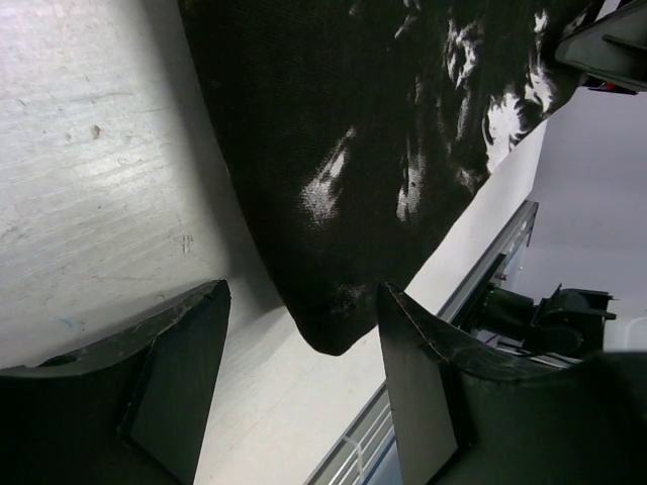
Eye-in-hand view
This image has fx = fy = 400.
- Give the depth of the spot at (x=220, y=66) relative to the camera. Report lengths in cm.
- Roughly 10.2 centimetres from the viewpoint.
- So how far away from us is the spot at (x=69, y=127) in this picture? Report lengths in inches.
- The depth is 3.8 inches.
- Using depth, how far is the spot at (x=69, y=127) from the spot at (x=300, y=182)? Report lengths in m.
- Approximately 0.064 metres.
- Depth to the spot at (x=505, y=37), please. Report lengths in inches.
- Its depth is about 9.2 inches.
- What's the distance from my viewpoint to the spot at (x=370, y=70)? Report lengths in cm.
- Close to 13.6 centimetres.
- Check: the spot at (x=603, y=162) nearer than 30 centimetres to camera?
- Nope
